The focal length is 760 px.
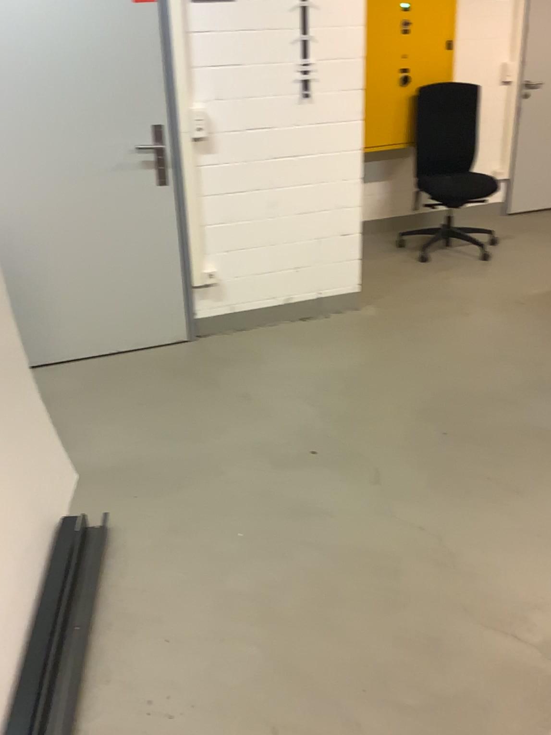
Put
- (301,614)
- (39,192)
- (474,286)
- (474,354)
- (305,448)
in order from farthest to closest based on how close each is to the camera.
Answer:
(474,286), (474,354), (39,192), (305,448), (301,614)

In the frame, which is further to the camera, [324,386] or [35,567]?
[324,386]

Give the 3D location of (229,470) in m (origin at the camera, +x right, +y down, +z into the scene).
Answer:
(-0.17, 0.39, 2.88)

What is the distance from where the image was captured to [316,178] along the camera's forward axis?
13.2 feet

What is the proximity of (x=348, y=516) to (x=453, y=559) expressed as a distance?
0.39m

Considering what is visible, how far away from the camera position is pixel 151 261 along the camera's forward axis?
3841 millimetres

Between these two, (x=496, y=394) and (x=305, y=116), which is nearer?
(x=496, y=394)

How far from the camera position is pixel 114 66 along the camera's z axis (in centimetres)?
344

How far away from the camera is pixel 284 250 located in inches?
162

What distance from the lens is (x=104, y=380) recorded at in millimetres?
3641

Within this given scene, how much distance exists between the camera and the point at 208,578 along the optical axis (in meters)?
2.32

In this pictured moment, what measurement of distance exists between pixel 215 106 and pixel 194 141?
0.66 feet

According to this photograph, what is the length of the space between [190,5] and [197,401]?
5.89 feet

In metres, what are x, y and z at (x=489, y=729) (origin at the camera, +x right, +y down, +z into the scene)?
(0.50, 0.85, 1.79)

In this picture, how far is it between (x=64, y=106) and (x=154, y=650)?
2451 millimetres

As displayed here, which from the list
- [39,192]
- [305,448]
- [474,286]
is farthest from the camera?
[474,286]

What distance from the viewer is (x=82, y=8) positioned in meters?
3.30

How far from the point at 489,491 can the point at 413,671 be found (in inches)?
35.3

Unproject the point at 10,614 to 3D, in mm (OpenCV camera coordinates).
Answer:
(-696, 648, 2005)

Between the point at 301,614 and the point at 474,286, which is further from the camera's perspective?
the point at 474,286

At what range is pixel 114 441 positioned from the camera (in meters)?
3.09

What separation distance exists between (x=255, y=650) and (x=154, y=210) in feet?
7.72

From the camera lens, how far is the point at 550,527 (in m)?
2.48
